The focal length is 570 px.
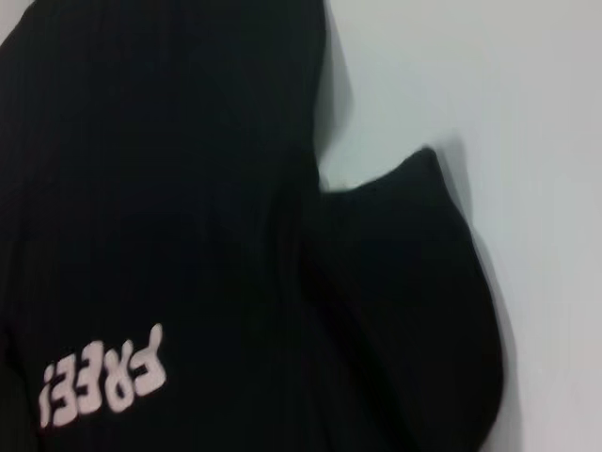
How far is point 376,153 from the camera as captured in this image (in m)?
0.325

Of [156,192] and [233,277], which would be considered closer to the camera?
[233,277]

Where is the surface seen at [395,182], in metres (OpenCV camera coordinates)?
(0.048, -0.025, 0.311)

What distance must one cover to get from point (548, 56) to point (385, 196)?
104 mm

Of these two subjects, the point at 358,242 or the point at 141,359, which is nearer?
the point at 358,242

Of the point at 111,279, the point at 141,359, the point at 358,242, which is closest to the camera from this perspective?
the point at 358,242

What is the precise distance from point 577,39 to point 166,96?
1.056 ft

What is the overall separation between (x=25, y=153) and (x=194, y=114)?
0.299m

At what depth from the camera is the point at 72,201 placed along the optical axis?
54.8 centimetres

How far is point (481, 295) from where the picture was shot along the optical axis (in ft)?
0.877

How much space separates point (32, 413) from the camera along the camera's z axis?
511mm

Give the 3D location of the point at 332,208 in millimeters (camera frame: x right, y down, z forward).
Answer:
(15, -11, 336)

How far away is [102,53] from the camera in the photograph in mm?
562

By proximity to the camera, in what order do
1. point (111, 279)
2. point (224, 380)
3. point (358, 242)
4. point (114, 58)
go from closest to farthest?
point (358, 242) < point (224, 380) < point (111, 279) < point (114, 58)

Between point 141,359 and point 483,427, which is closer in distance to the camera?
point 483,427

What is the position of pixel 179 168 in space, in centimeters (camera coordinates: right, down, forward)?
(-9.9, -4.7, 44.5)

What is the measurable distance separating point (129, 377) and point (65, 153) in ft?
0.866

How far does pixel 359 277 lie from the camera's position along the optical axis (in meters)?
0.313

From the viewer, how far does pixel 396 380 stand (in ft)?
0.941

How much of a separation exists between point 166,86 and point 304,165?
18.5 centimetres

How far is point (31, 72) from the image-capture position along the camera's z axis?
67.8 cm

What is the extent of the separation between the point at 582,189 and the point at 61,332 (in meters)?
0.439

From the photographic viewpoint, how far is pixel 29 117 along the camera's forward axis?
2.146 feet
